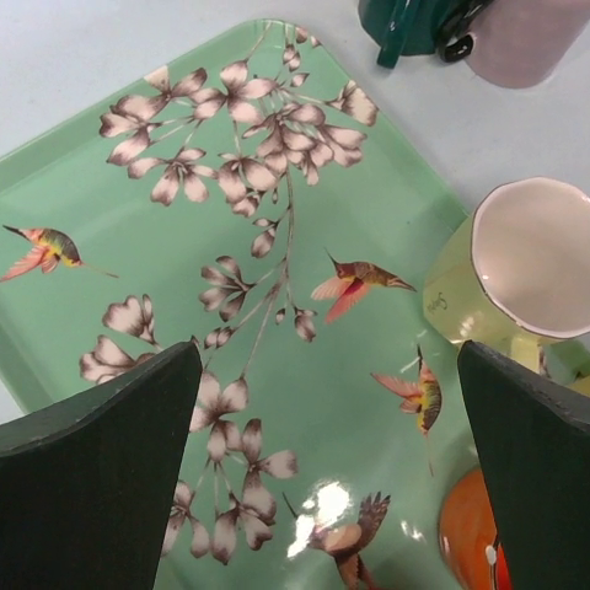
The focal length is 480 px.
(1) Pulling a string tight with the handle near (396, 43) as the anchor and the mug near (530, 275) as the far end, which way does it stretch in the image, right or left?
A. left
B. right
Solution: B. right
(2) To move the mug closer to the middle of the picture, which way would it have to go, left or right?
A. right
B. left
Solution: B. left
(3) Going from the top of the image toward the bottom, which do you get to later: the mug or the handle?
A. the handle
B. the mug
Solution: B. the mug
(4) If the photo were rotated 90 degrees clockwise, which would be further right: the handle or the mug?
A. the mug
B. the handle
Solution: B. the handle
